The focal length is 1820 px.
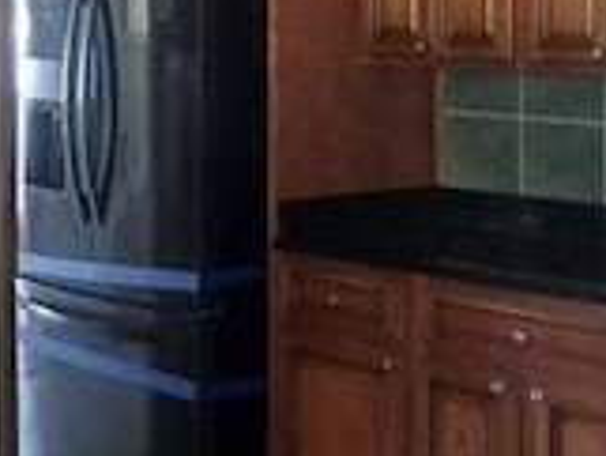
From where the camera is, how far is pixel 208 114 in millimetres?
4279

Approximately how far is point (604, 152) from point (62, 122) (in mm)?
1332

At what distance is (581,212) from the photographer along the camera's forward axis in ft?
14.2

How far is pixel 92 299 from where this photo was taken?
14.9 ft

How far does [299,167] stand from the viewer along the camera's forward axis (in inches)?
174

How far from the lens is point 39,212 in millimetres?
4660

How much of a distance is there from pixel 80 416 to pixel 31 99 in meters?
0.81

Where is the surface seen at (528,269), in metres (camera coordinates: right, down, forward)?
(0.47, 0.09, 3.81)

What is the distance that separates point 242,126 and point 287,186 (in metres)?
0.19

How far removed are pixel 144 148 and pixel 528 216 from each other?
94 centimetres

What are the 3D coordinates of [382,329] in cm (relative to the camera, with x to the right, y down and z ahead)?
(18, 23, 410)

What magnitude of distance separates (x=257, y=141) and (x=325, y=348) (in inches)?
20.7

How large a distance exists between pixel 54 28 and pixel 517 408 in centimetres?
155

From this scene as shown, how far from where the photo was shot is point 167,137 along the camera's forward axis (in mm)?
4305

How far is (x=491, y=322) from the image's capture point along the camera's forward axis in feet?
12.6

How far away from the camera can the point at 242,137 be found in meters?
4.35

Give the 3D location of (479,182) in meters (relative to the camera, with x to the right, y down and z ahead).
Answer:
(0.45, -0.11, 4.59)

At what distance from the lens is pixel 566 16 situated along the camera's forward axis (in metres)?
3.97
